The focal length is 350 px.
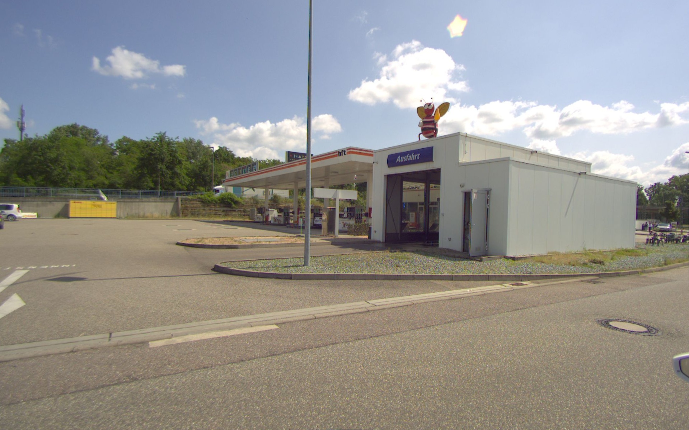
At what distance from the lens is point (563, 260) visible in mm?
11520

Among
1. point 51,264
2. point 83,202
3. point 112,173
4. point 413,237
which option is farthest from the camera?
point 112,173

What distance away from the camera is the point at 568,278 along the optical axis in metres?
9.29

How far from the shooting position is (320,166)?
2824 cm

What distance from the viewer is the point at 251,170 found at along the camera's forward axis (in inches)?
1449

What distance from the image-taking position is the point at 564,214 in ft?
46.9

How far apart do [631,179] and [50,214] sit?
5158cm

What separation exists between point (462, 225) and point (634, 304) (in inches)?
289

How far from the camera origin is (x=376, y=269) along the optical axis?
8750mm

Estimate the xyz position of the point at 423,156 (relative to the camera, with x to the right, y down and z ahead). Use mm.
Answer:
(3213, -2481, 14827)

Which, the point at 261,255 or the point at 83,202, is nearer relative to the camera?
the point at 261,255

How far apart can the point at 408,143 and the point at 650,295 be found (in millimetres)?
10312

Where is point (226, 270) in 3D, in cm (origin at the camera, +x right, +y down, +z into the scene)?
(-286, 121, 839)

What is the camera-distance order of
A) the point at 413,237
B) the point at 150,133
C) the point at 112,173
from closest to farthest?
1. the point at 413,237
2. the point at 150,133
3. the point at 112,173

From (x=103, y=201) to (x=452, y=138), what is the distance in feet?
144

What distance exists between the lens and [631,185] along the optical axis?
18.2m

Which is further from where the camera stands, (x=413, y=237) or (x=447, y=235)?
(x=413, y=237)

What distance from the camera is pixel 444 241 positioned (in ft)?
46.0

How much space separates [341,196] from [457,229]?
22.0 feet

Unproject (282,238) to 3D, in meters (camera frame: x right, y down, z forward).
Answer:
(-2.83, 0.86, 15.37)

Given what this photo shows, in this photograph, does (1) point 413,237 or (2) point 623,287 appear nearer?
(2) point 623,287

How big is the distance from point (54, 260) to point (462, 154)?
1354 cm

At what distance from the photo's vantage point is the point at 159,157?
47.7 m
